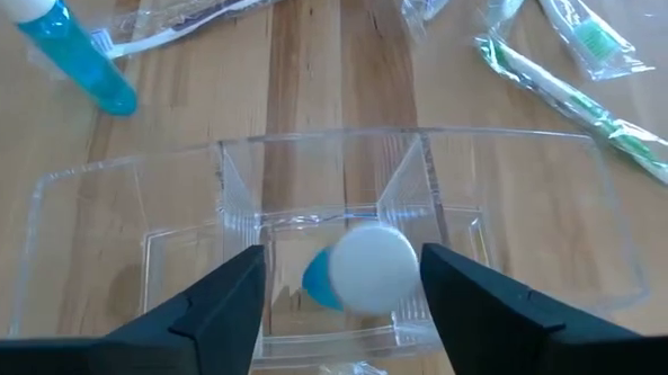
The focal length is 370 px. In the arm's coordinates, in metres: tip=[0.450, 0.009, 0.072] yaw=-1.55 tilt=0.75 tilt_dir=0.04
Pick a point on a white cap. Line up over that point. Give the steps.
White cap: pixel (373, 266)
Where the gripper would land: (350, 256)
Gap right in the image ~ 0.003 m
Gap up in the image ~ -0.008 m
Image right, in the arm's axes = (cos(yaw), sin(yaw)) = (cos(-1.55), sin(-1.55)) = (0.021, -1.000)
Image up, in the arm's axes = (-sin(yaw), cos(yaw)) = (1.000, 0.021)
Move = gap right * image right + gap up * image up = 0.003 * (0.021, -1.000) + (-0.008) * (1.000, 0.021) = (-0.008, -0.003) m
New position = tip + move = (0.450, 0.009) + (-0.008, -0.003) = (0.442, 0.006) m
Length of the move = sqrt((-0.008)**2 + (-0.003)**2) = 0.009 m
Lined up already (within 0.02 m)? 0.009 < 0.02, so yes
